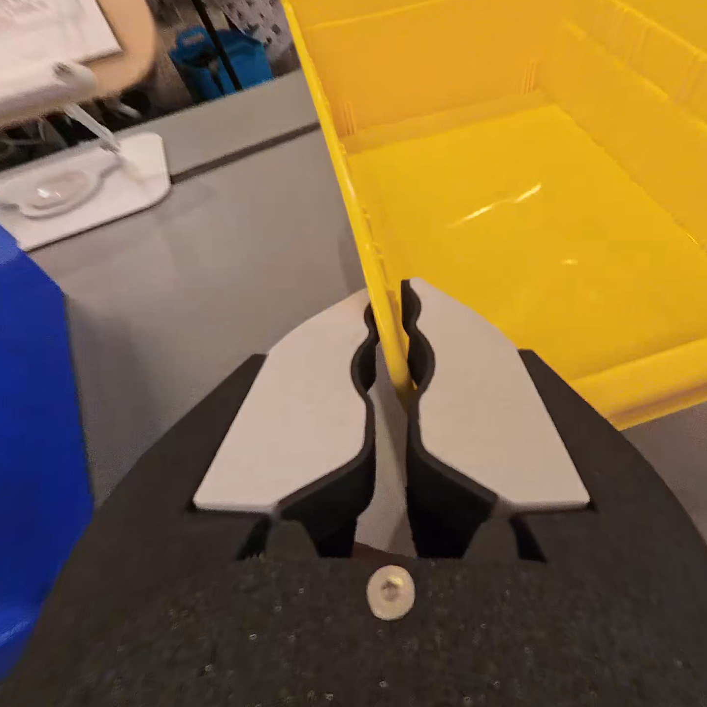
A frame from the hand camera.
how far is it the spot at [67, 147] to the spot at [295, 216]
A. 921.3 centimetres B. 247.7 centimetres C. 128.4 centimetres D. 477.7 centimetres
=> B.
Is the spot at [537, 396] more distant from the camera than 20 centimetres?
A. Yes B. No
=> B.
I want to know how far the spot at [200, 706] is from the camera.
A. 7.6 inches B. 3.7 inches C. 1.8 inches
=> C.
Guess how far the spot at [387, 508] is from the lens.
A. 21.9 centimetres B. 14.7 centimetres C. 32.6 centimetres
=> A.
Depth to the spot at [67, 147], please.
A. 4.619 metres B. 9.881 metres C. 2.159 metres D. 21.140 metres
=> C.
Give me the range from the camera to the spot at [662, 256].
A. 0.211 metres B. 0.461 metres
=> A.
